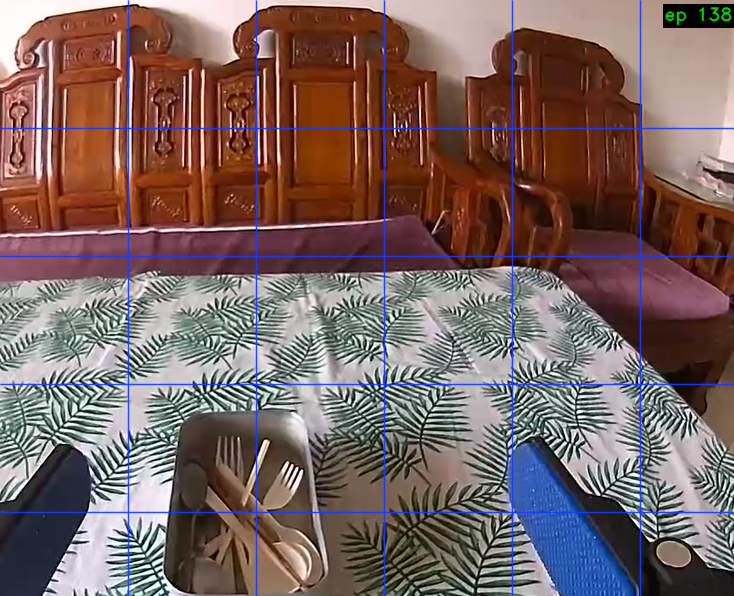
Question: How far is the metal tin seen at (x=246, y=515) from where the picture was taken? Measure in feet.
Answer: It's roughly 1.4 feet from the lens.

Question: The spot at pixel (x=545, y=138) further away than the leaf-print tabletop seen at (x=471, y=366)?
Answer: yes

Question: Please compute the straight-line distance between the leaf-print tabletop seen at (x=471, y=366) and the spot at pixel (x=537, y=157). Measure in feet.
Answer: Just about 3.8 feet.

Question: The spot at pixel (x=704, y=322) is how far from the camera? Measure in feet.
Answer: It's 4.0 feet away.

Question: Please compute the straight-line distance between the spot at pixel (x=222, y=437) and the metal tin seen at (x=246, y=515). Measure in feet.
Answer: I'd say 0.3 feet.

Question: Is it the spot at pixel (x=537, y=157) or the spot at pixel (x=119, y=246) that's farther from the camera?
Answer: The spot at pixel (x=537, y=157) is the farther one.

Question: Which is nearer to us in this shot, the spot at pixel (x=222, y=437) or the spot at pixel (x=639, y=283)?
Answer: Looks like the spot at pixel (x=222, y=437).

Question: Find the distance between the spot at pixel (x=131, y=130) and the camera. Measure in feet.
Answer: Approximately 4.5 feet.

